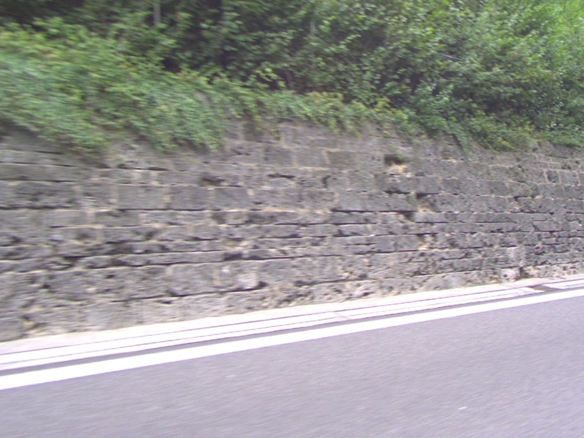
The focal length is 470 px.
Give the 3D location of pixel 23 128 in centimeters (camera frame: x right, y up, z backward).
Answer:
(-299, 97, -514)

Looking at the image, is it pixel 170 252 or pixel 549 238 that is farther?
pixel 549 238

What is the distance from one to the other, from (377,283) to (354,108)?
2768mm

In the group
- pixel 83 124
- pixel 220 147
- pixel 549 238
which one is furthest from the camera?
pixel 549 238

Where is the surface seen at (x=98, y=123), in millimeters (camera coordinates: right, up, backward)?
(-2323, 1107, -5543)

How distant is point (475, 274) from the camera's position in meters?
8.39

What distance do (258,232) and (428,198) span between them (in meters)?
3.46

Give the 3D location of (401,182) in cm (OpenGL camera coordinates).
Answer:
(187, 60, -796)

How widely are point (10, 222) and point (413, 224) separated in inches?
230

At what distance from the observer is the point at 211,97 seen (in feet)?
20.6

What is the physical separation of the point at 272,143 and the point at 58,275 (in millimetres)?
3274

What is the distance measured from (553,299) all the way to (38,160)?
753 cm

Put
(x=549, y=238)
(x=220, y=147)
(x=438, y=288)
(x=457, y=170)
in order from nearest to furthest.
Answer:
(x=220, y=147)
(x=438, y=288)
(x=457, y=170)
(x=549, y=238)

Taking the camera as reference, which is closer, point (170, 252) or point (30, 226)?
point (30, 226)

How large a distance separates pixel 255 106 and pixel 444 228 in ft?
12.8

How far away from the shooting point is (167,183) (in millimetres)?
5841

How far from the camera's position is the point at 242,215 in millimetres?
6240

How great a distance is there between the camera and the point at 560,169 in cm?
1069

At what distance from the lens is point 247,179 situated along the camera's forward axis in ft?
21.1

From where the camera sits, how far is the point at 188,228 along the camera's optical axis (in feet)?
19.1

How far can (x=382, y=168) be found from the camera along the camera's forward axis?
25.6ft

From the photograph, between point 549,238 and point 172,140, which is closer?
point 172,140

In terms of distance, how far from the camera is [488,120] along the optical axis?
31.7 ft
